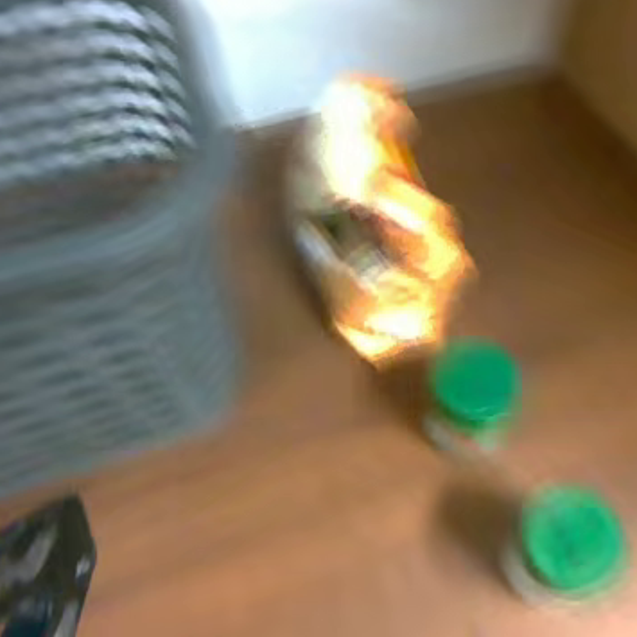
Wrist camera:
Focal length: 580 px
Q1. In this picture, the green lid at (573,539) is left of the gripper or right?
A. right
B. left
A1. A. right

Q2. Compared with the jaws, is the small green-lidded jar at (472,366) on the left or the right?
A. right
B. left
A2. A. right

Q3. Along the gripper's forward direction, how far do the fingertips have left to the green lid at (573,539)?
A. 5.2 inches
B. 19.7 inches
C. 8.1 inches
D. 12.7 inches
A3. C. 8.1 inches

